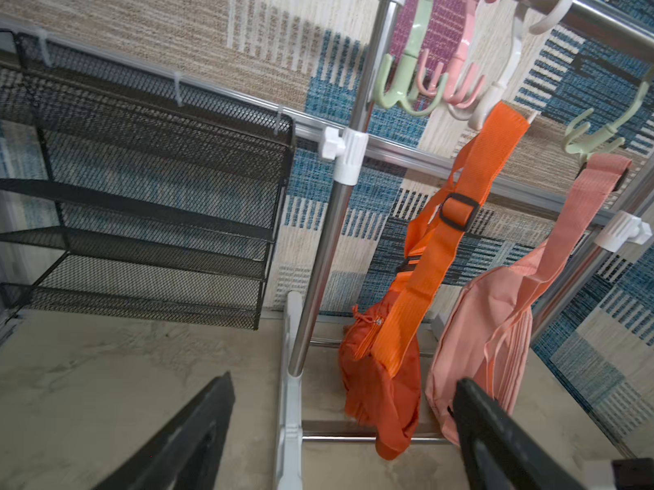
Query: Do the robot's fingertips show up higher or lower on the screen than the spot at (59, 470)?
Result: higher
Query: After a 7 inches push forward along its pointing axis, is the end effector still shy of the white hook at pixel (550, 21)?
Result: yes
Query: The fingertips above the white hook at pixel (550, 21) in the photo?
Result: no
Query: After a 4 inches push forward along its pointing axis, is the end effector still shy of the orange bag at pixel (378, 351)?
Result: yes
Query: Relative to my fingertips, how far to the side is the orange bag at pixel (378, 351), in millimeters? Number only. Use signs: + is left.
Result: -38
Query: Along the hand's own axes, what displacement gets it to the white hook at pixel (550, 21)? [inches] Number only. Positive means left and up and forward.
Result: -6.9, 5.4, 8.9
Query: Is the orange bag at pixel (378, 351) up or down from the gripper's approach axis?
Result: down
